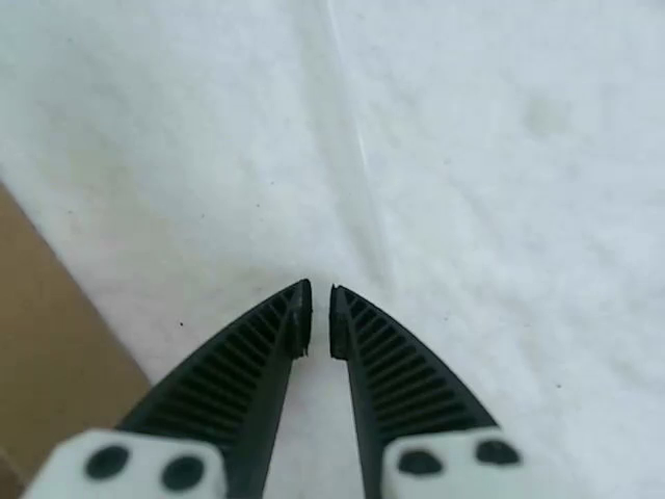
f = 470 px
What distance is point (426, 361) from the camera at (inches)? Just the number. 4.0
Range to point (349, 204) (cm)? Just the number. 13.2
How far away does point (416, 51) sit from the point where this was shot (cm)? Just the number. 12.0
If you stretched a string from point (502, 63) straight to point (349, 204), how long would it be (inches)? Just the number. 2.1
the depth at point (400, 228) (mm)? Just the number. 131
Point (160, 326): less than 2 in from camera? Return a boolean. false
